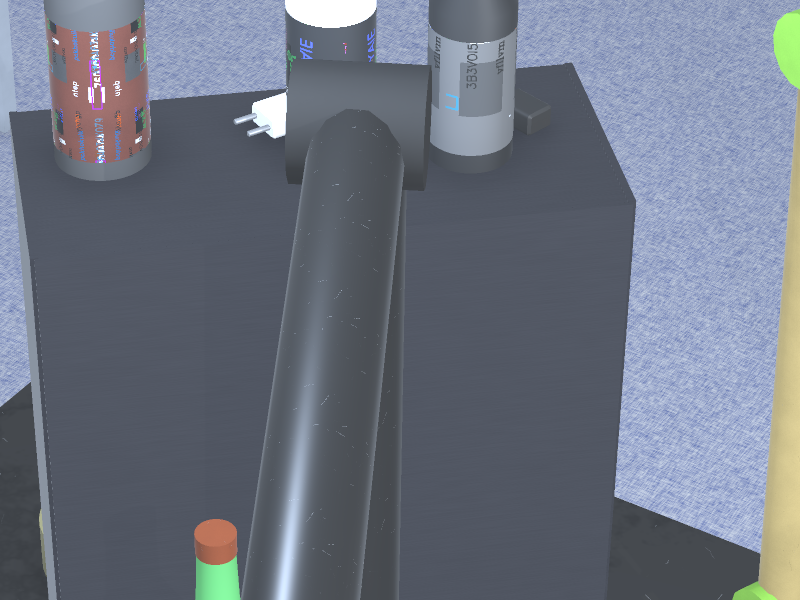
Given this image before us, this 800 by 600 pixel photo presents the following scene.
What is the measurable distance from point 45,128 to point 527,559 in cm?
49.3

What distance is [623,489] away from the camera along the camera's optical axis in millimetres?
3828

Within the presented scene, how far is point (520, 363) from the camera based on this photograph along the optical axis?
6.626 feet

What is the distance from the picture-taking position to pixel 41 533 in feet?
7.700

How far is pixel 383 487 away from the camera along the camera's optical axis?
190.9 cm

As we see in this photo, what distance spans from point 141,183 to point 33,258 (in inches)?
4.56

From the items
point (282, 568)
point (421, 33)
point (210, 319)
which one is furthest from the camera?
point (421, 33)

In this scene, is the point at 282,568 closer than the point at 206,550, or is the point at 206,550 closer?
the point at 282,568

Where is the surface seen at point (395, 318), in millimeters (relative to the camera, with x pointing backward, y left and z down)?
(-1837, 3, 12)

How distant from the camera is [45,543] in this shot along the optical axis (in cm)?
224.3

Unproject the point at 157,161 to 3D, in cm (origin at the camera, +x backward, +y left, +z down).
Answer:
(-199.3, 17.4, -9.9)

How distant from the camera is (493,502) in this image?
2092 mm

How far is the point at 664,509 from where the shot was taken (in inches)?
149.38

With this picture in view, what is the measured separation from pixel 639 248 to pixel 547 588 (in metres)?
2.185

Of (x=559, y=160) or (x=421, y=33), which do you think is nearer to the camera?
(x=559, y=160)

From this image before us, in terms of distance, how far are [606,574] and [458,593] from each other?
0.118 metres

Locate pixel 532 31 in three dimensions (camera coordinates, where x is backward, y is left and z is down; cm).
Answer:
(-483.9, -23.1, -46.8)

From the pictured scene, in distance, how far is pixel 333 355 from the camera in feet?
5.107

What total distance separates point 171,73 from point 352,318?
3170mm

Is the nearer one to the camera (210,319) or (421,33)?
(210,319)

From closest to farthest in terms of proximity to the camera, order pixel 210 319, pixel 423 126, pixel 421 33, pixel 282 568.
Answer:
pixel 282 568, pixel 423 126, pixel 210 319, pixel 421 33

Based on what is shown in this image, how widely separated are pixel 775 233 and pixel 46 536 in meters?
2.338

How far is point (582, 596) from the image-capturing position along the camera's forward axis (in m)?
2.166
